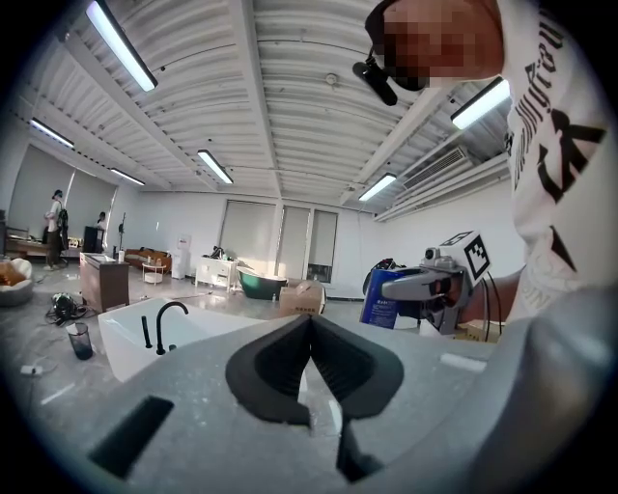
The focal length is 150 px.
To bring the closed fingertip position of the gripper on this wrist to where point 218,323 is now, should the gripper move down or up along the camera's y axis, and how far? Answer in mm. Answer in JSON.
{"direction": "down", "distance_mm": 692}

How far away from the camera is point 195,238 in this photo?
12.695ft

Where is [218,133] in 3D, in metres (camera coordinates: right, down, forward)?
(-1.461, -1.788, 1.771)

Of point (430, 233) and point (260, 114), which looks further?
point (430, 233)

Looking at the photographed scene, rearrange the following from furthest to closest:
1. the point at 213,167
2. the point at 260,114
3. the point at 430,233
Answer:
the point at 430,233 > the point at 213,167 > the point at 260,114

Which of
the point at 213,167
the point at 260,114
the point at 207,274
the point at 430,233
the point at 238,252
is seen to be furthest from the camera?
the point at 238,252

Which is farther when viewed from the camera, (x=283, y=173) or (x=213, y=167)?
(x=283, y=173)

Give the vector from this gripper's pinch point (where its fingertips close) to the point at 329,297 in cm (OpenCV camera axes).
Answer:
(59.2, 154.4, 410.1)

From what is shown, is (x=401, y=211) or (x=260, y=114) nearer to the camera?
(x=260, y=114)

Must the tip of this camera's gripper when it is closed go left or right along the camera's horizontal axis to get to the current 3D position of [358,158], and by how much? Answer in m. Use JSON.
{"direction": "right", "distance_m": 0.856}

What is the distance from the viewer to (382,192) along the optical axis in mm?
3289

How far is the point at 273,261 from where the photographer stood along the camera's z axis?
4.073 meters

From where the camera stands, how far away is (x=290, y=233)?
171.49 inches

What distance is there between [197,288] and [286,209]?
10.998 feet

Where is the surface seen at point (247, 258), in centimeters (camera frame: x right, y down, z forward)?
(-183.4, 39.6, 409.7)

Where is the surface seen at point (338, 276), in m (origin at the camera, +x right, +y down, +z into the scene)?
(0.868, 0.964, 4.310)

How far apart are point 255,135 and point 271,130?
0.966ft

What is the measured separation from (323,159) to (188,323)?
3.088 metres

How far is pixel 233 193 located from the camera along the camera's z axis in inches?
160.12

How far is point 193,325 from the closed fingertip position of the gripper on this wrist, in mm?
1677

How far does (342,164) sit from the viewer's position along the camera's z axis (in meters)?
2.538

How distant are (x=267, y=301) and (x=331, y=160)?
3348 millimetres

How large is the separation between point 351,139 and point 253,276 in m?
3.343

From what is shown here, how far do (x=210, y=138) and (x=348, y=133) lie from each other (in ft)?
7.384

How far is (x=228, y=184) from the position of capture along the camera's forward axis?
12.443ft

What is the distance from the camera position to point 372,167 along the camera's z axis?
218.1cm

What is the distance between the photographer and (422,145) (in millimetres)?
1567
